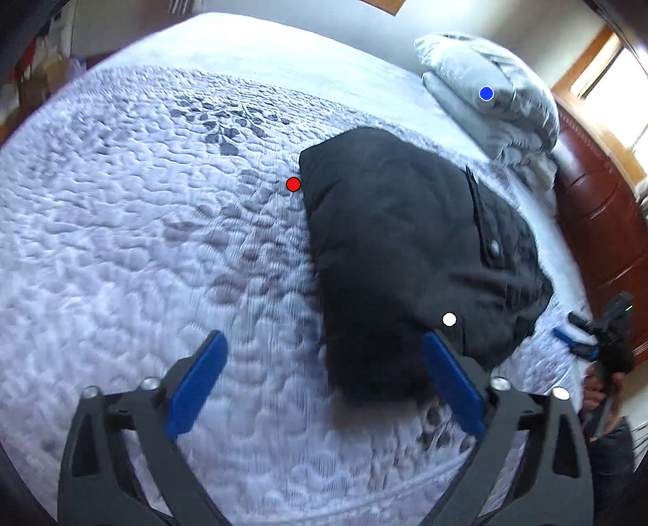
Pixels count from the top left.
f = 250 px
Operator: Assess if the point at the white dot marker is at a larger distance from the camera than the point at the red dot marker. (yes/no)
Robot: No
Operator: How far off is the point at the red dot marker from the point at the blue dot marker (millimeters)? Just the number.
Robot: 935
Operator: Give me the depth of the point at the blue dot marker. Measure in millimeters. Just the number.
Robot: 627
